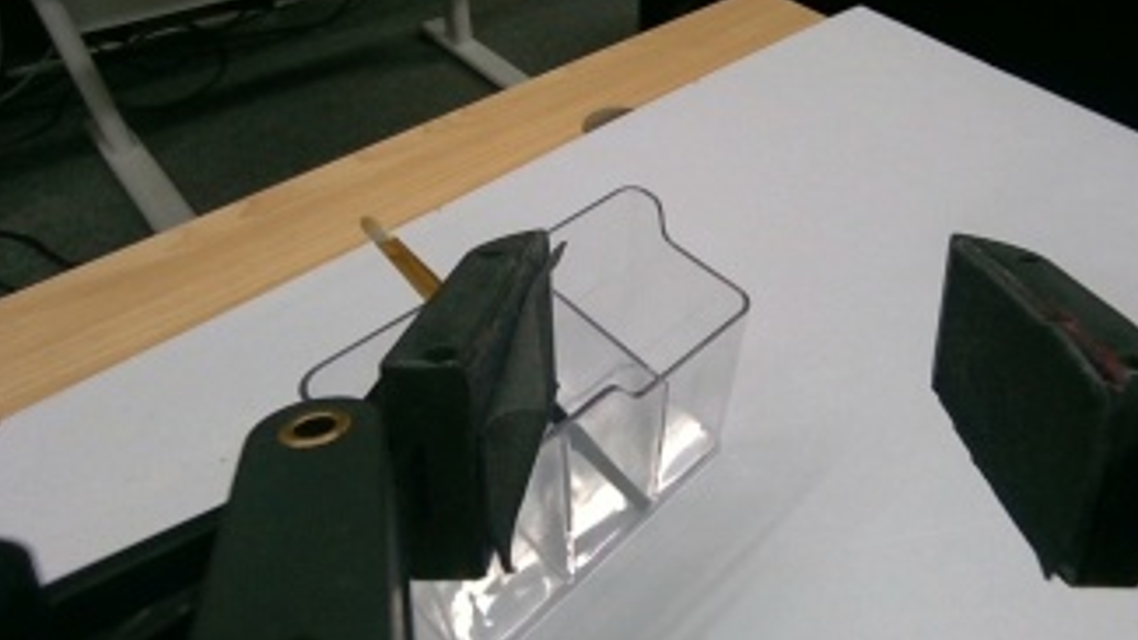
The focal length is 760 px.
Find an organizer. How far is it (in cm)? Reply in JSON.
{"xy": [649, 313], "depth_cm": 29.3}
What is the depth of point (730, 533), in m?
0.29
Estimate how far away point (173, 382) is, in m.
0.32
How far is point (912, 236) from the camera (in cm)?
41.6
